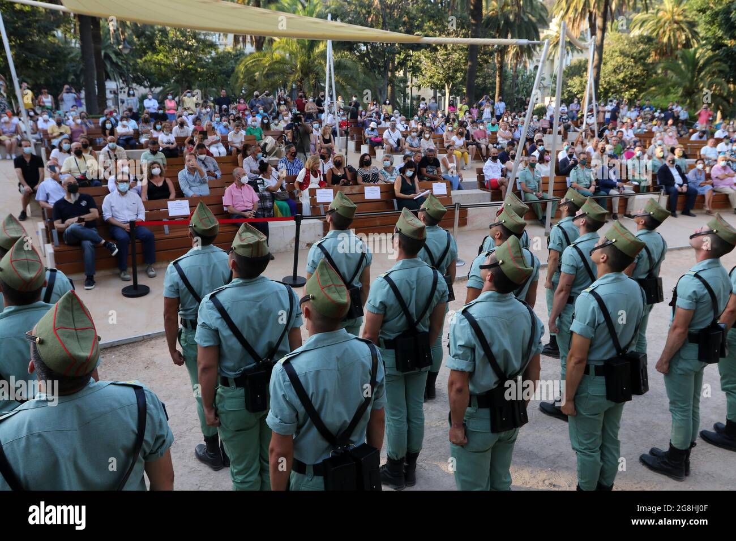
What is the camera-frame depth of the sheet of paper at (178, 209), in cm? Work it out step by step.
Opposite edges: (167, 208), (189, 208)
Actual span across the line of sight ≈ 36.7 cm
Span in pixels = 189 − 167 = 22 px
Focal length ≈ 610 px
Distance = focal length × actual span ÷ span in pixels = 610 × 36.7 ÷ 22 = 1017.6 cm
